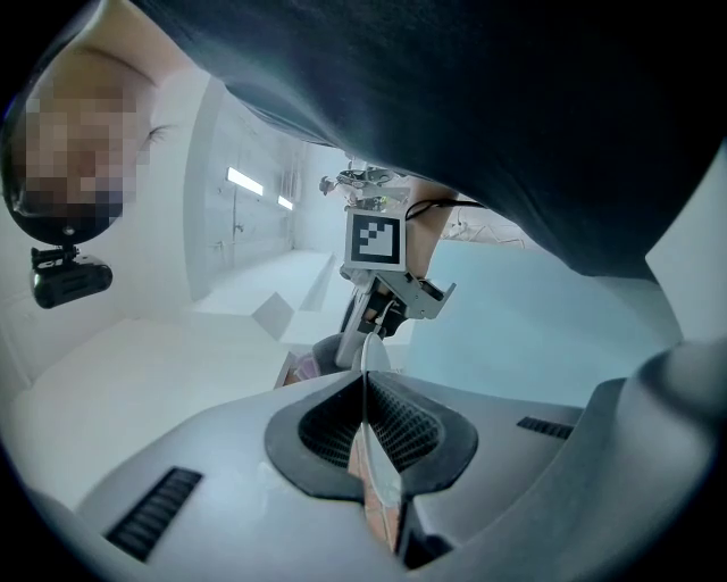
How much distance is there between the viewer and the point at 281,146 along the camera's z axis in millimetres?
3838

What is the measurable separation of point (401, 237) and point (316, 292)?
6.900ft

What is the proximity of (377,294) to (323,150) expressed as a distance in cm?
615.0

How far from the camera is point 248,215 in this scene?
3014mm

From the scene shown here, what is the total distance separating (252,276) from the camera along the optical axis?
2.313 m

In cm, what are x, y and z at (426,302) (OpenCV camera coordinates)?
(8.3, 2.1, 21.3)

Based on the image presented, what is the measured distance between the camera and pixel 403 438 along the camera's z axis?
0.220ft

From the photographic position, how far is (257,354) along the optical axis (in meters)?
0.841

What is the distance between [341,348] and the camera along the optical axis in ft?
0.668

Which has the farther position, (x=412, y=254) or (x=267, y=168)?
(x=267, y=168)

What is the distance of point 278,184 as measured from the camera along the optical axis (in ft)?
13.999

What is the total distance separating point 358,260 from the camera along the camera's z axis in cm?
17.3

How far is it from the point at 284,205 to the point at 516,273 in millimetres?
5439

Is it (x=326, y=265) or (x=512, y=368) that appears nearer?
(x=512, y=368)

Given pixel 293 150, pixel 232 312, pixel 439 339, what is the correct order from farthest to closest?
1. pixel 293 150
2. pixel 232 312
3. pixel 439 339

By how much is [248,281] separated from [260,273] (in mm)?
419

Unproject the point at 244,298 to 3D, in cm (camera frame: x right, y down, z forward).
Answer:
(-79.7, 7.9, 103.0)
